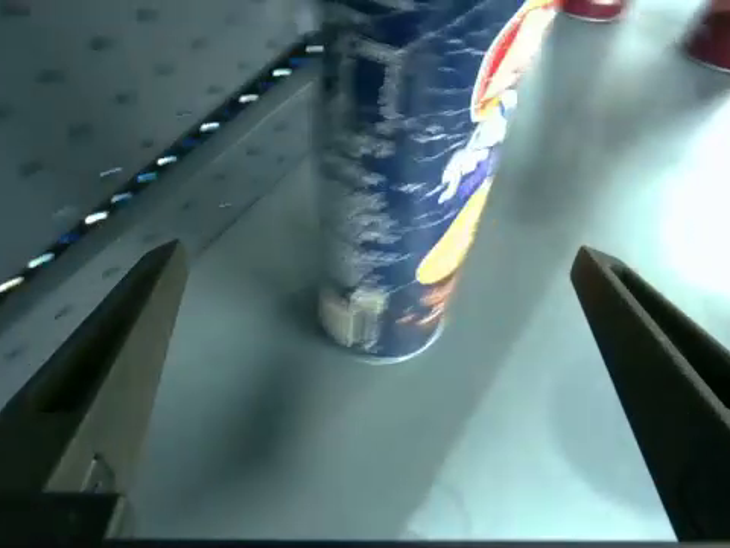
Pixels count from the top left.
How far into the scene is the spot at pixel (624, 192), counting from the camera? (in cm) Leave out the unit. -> 33.3
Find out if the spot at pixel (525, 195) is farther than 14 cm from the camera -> yes
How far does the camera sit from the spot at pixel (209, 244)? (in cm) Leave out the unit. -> 28.5
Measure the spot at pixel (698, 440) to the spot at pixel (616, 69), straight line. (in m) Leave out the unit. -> 0.413
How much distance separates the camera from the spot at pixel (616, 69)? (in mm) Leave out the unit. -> 416
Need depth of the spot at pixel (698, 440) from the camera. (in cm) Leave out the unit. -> 8.3
